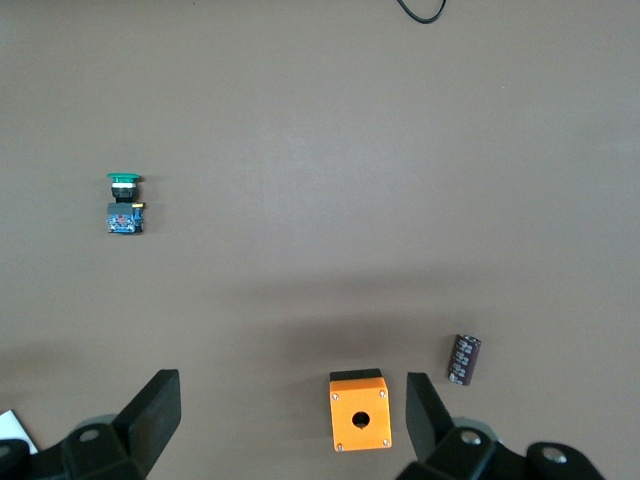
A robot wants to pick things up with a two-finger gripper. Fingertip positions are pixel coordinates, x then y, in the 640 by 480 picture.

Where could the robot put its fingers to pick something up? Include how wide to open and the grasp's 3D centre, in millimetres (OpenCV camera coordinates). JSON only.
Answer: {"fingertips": [[324, 410], [392, 404]], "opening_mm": 90, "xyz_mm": [48, 219, 508]}

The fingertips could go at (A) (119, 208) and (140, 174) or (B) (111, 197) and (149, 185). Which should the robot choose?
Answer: B

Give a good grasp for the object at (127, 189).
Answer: [[105, 198], [158, 207]]

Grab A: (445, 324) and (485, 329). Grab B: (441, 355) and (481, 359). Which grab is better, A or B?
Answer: B

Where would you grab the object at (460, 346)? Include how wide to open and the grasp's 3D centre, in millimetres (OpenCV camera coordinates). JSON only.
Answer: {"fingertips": [[449, 386], [474, 327]], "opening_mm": 89, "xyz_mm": [191, 159, 529]}

